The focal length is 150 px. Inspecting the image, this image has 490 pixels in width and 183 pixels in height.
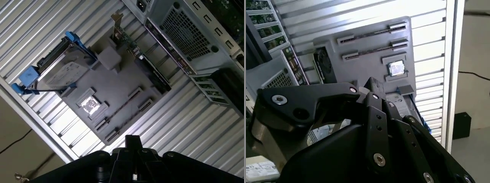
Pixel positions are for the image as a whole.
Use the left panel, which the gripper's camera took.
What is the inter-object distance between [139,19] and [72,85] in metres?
0.221

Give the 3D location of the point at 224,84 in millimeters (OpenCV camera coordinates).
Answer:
(157, -14, 229)

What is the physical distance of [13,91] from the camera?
1.225 ft

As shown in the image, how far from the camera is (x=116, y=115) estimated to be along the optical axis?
0.366 metres

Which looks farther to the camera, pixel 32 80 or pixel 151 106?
pixel 151 106

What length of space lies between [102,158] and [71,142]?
30.9cm

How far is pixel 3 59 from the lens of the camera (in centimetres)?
36.8

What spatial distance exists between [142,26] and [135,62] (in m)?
0.102

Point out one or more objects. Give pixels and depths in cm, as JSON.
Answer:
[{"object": "grey plastic slotted holder", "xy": [122, 82], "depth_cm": 36.1}]

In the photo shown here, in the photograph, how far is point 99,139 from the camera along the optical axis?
14.93 inches

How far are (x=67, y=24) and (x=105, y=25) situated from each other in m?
0.093

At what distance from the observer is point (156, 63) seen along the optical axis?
14.34 inches

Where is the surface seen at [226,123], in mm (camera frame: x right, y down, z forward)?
(260, 74, 372)

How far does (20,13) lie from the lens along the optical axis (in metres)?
0.359

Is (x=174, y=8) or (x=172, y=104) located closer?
(x=174, y=8)

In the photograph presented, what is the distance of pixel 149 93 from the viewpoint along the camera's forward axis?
1.187 ft

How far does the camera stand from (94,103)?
1.164 feet

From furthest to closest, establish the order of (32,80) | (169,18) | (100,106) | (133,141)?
(100,106) > (169,18) > (32,80) > (133,141)
